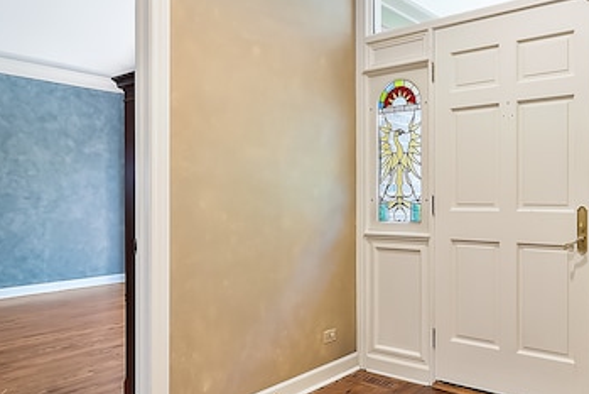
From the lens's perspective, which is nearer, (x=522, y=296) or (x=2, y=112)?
(x=522, y=296)

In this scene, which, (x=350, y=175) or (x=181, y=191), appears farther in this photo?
(x=350, y=175)

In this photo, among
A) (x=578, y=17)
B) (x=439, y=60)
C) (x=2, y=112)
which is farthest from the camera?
(x=2, y=112)

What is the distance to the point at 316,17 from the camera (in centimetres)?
328

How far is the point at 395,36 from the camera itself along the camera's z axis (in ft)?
10.9

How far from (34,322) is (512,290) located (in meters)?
4.60

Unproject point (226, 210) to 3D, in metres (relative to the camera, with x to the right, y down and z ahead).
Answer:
(-0.34, 0.07, 2.80)

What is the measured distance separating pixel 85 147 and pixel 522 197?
6288mm

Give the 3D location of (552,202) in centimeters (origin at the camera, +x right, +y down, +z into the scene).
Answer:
(143, 3, 264)

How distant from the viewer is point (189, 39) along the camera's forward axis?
103 inches

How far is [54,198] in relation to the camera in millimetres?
7161

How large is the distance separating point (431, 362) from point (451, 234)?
0.84 metres

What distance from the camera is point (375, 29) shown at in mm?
3498

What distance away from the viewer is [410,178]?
3320mm

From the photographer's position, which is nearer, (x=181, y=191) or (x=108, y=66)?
(x=181, y=191)

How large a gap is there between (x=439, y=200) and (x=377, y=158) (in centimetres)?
58

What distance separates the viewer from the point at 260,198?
296 centimetres

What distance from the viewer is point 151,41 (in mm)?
2459

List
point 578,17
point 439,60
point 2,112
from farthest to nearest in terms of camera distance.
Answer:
point 2,112 > point 439,60 > point 578,17

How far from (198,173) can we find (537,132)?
6.08 feet

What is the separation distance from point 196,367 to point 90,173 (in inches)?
217

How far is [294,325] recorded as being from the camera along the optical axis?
3143 mm

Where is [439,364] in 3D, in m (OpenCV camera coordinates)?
(0.93, 1.06, 3.13)
